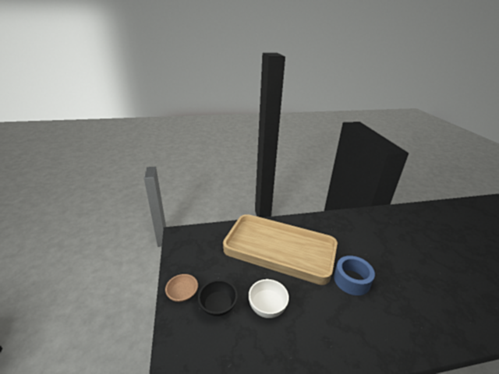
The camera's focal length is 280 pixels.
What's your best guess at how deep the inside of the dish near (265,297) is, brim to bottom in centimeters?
3.0 centimetres
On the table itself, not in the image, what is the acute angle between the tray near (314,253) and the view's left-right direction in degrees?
21°
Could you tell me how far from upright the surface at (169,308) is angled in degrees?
90°
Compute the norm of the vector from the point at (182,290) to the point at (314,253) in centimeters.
41.4 centimetres
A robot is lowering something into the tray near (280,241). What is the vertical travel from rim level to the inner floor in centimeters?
2.4 centimetres
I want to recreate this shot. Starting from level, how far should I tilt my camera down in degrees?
32°
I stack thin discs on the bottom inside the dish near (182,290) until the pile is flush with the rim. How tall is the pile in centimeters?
1.6 centimetres
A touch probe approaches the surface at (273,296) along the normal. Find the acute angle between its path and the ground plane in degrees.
89°
